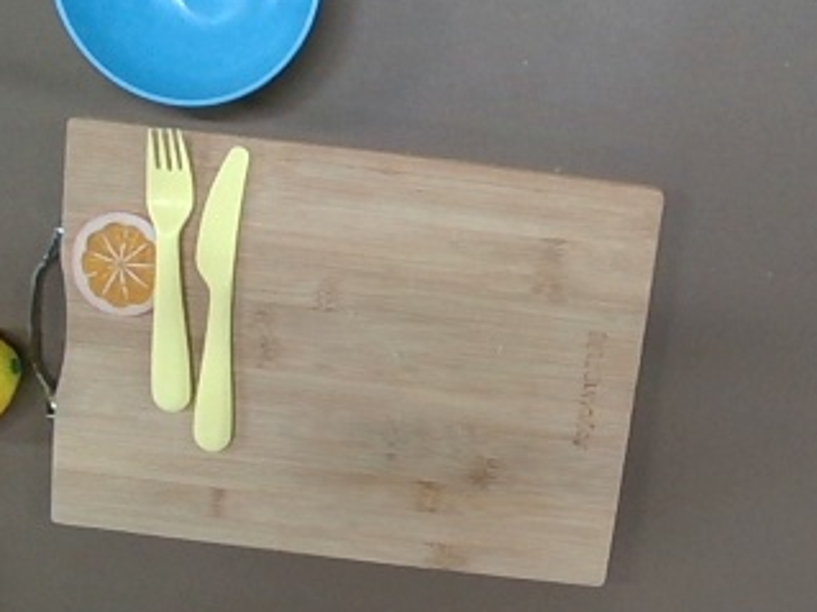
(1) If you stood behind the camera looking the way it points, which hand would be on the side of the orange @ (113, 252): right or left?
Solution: left
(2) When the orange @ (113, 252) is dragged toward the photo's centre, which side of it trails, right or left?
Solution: left
